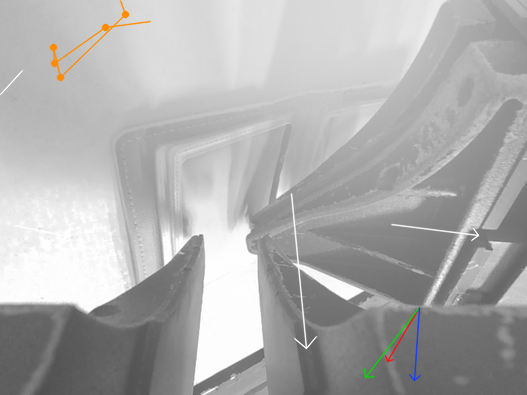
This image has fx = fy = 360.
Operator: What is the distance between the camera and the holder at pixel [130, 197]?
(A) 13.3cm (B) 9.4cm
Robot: A
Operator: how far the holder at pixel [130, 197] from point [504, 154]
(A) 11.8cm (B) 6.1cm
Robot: A
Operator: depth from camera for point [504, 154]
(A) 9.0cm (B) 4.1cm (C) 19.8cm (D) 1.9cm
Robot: A
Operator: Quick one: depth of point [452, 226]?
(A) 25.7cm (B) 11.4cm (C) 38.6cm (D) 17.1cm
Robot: B
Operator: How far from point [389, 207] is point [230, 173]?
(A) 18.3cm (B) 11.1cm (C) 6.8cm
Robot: C
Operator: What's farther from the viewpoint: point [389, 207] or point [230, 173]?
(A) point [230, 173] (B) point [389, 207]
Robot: A
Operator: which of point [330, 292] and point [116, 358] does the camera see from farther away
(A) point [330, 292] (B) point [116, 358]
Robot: A
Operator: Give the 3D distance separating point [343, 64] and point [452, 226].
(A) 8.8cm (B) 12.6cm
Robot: A
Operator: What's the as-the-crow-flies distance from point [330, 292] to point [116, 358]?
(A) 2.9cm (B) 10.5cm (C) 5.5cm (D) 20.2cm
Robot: C
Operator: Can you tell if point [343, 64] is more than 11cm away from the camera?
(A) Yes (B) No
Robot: A
